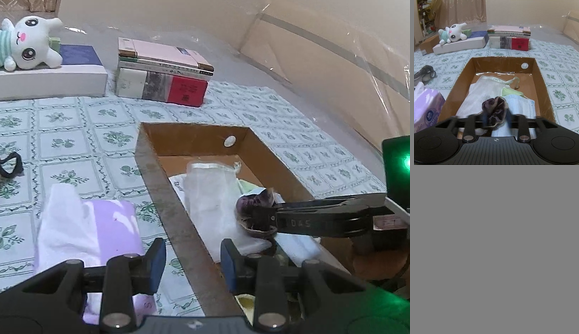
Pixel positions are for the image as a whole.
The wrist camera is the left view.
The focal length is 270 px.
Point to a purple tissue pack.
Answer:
(95,225)

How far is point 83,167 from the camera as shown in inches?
14.20

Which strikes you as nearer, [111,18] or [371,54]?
[371,54]

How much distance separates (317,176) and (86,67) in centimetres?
59.4

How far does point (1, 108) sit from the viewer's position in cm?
39.7

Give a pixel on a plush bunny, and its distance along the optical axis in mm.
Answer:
(21, 43), 392 mm

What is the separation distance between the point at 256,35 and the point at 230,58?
1.290 ft

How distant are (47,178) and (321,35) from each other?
4.922 feet

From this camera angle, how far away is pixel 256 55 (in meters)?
1.642

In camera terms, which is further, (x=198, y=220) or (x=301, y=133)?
(x=301, y=133)

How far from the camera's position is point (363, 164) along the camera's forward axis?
82.3 cm

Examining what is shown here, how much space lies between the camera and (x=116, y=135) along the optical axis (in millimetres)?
445

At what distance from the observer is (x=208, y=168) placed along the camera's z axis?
0.362 metres

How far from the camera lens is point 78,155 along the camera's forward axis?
1.232ft

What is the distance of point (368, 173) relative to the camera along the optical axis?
0.775 meters

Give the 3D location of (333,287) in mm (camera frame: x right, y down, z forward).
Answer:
(45, 41, 78)

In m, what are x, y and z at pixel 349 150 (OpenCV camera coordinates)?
(0.535, -0.066, 0.877)

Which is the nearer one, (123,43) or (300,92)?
(123,43)

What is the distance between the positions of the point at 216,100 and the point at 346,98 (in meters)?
0.829
